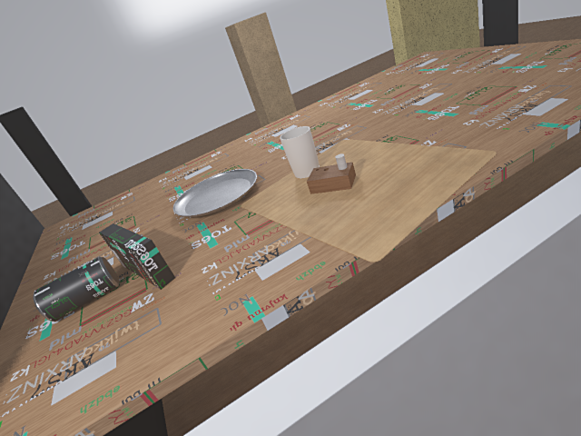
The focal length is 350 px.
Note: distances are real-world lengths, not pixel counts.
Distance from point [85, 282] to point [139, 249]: 13.6 centimetres
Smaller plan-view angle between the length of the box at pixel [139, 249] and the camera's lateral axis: 42 degrees
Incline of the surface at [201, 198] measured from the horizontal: 0 degrees
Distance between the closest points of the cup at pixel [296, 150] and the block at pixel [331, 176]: 3.4 centimetres
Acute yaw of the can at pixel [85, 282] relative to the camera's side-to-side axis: 30 degrees
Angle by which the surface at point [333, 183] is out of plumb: 0 degrees
